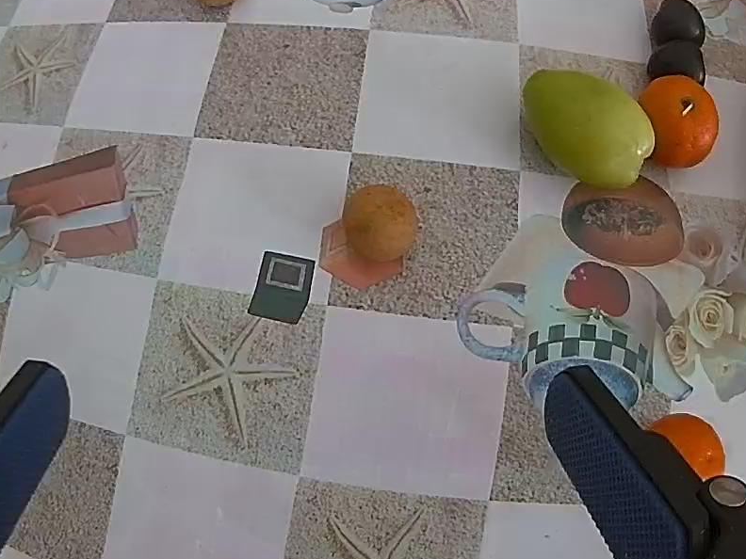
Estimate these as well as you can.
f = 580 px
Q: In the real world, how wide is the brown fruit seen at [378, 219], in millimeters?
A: around 25 millimeters
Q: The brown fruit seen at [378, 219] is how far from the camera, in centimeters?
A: around 19.3 centimeters
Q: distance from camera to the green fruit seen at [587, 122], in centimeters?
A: around 18.5 centimeters
